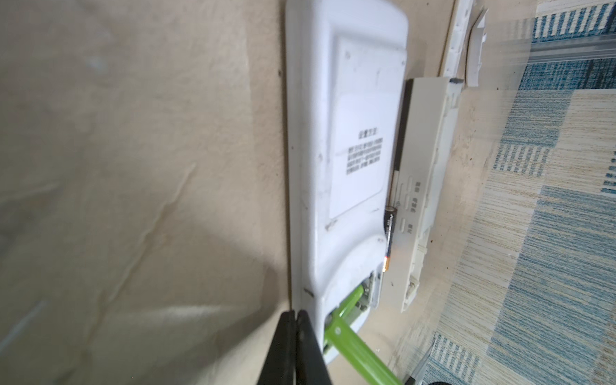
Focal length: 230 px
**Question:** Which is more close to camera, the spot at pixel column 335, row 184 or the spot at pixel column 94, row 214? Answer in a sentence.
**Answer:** For the spot at pixel column 335, row 184 versus the spot at pixel column 94, row 214, closer to the camera is the spot at pixel column 94, row 214.

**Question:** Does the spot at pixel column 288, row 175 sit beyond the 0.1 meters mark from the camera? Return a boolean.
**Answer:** false

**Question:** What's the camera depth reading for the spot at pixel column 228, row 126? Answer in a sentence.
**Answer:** The distance from the camera to the spot at pixel column 228, row 126 comes out to 0.064 meters.

